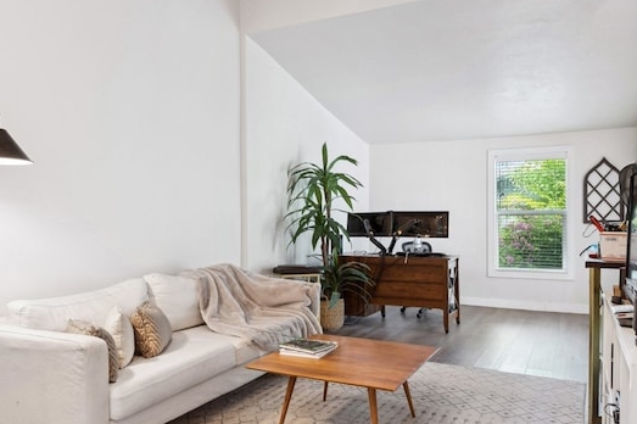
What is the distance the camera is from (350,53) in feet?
15.3

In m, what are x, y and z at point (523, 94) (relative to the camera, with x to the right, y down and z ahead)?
(2.04, -1.17, 5.08)

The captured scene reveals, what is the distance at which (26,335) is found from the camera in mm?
2181

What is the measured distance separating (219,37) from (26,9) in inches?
70.2

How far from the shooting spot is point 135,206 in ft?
11.5

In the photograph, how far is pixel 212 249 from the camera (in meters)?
4.21

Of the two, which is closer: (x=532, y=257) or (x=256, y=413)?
(x=256, y=413)

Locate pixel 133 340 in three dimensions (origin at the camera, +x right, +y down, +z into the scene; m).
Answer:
(-0.94, 0.65, 2.54)

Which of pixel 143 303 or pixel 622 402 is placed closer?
pixel 622 402

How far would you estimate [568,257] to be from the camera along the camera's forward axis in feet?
19.9

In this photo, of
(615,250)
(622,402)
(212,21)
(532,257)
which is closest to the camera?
(622,402)

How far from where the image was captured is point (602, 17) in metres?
3.70

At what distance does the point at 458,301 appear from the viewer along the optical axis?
5.42 metres

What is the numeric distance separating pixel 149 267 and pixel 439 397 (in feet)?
7.08

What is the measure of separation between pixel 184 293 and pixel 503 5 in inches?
121

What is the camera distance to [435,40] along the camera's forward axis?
4.30 m

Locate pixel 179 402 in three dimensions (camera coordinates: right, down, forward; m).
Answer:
(-0.71, 0.97, 2.54)

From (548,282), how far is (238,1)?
4.73 m

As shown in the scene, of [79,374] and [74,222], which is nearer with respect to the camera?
[79,374]

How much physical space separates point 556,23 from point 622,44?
0.62 meters

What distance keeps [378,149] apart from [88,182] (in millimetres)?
4649

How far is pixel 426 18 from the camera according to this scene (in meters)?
4.05

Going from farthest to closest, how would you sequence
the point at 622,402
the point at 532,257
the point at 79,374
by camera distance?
the point at 532,257 > the point at 79,374 > the point at 622,402
